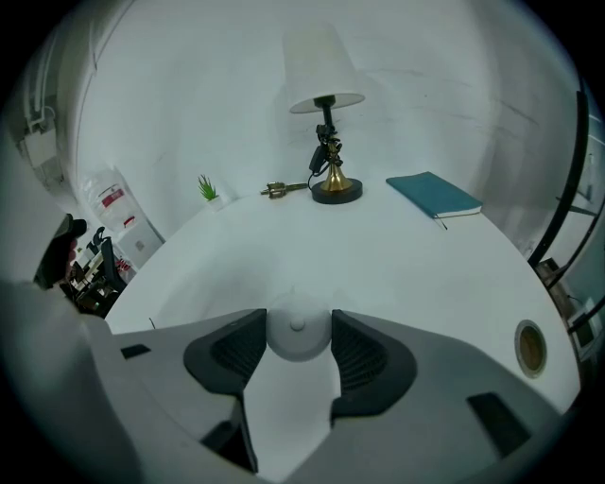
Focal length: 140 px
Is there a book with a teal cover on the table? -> Yes, there is.
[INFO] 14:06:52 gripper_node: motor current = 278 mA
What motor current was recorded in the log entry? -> 278 mA
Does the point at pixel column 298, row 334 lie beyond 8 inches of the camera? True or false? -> False.
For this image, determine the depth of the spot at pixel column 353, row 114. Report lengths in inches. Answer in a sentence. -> It's about 12.0 inches away.
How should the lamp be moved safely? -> Grip it by its sturdy stem or base rather than the shade, and keep it upright.
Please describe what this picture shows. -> A wide-angle view shows a gripper with dark fingers holding a round white object over a white table, on which stand a lamp with a white shade, a teal book, a small green plant and a brass-coloured object.
